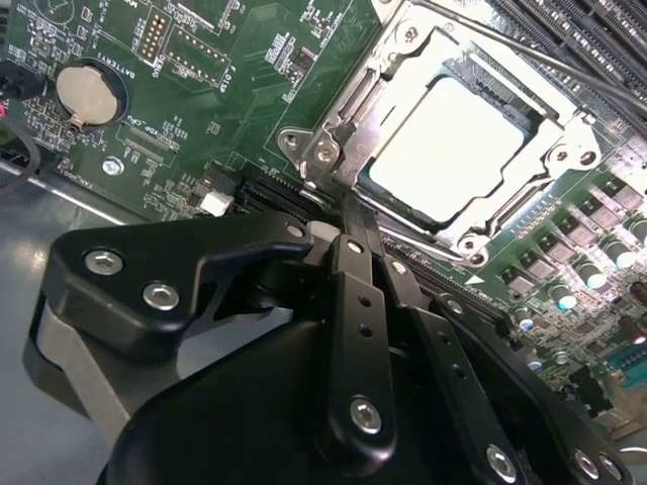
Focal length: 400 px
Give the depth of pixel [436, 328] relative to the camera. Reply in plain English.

The depth of pixel [436, 328] is 3.8 inches.

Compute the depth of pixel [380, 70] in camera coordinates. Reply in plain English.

Relative to the camera, pixel [380, 70] sits at a depth of 5.1 inches.

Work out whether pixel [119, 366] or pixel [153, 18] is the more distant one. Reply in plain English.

Comparing how far pixel [119, 366] and pixel [153, 18] are from the camera, the farther is pixel [153, 18].

